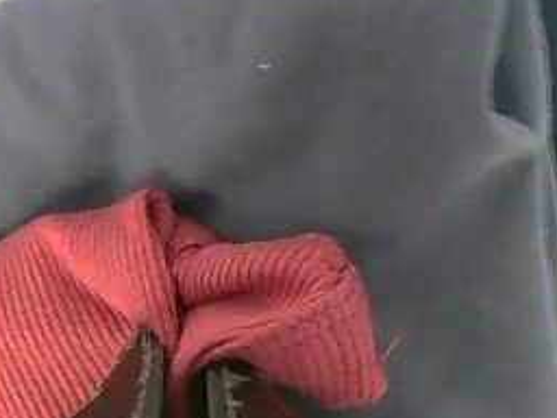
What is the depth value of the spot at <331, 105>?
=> About 5.7 in
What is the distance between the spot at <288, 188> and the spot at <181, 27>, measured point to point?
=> About 1.3 in
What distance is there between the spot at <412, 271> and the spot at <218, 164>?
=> About 1.5 in
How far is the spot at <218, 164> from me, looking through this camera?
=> About 6.1 in
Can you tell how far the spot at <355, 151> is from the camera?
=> About 5.8 in
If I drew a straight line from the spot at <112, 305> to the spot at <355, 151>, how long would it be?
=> About 1.9 in
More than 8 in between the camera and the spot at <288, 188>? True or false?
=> False
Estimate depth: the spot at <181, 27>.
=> About 5.9 in
